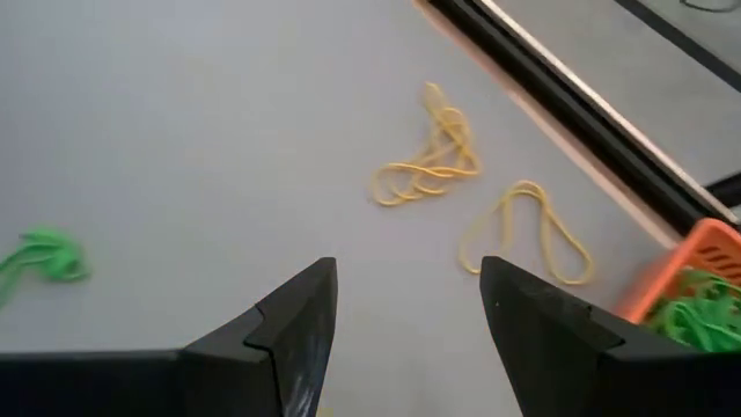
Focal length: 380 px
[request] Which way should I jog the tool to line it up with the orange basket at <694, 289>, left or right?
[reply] Right
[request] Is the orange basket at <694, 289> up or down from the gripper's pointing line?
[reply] Down
